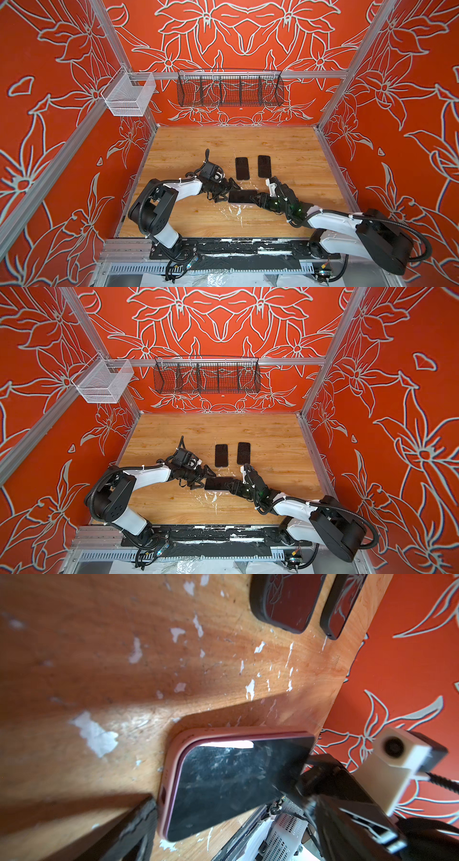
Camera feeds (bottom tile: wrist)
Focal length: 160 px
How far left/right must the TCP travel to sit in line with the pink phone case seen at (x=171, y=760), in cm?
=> 3.2 cm left
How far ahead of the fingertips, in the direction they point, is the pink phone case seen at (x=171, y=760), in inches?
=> 0.2 in
